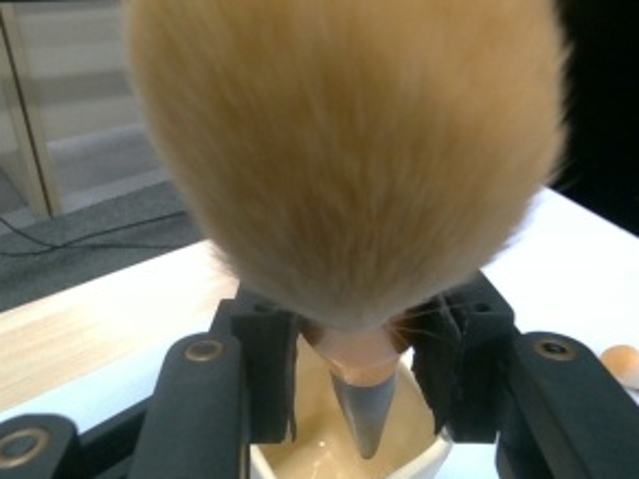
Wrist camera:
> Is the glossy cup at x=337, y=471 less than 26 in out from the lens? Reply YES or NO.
YES
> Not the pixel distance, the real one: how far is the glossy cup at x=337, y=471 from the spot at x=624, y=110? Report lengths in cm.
roughly 102.2 cm
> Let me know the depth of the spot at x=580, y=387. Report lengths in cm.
roughly 6.4 cm
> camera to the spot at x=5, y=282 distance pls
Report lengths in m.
roughly 1.185 m
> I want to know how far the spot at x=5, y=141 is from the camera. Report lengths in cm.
roughly 118.8 cm
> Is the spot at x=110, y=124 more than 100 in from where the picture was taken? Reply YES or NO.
NO
